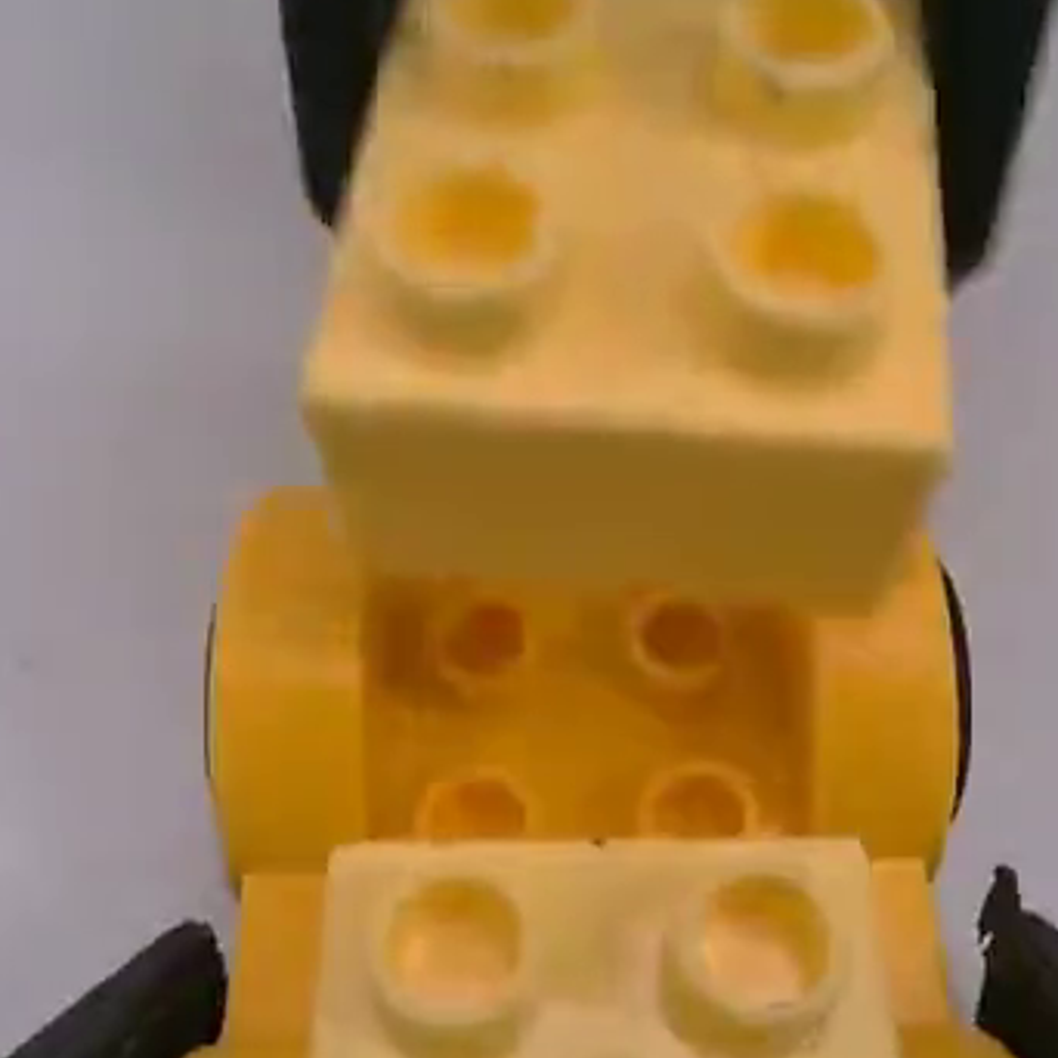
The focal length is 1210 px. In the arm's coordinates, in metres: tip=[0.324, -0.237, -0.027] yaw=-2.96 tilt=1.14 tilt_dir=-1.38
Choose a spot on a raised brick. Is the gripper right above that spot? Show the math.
Raised brick: at (632, 481)
Where the gripper would land: (608, 985)
Gap right in the image ≈ 0.003 m
Gap up in the image ≈ 0.011 m
Image right, in the arm's axes = (cos(yaw), sin(yaw)) = (cos(-2.96), sin(-2.96)) = (-0.984, -0.181)
Image up, in the arm's axes = (-sin(yaw), cos(yaw)) = (0.181, -0.984)
Move = gap right × image right + gap up × image up = 0.003 × (-0.984, -0.181) + 0.011 × (0.181, -0.984) = (-0.001, -0.011) m
Target = tip + move = (0.324, -0.237) + (-0.001, -0.011) = (0.323, -0.248) m
Length of the move = √((-0.001)² + (-0.011)²) = 0.011 m
Lined up (within 0.02 m)? 0.011 < 0.02, so yes
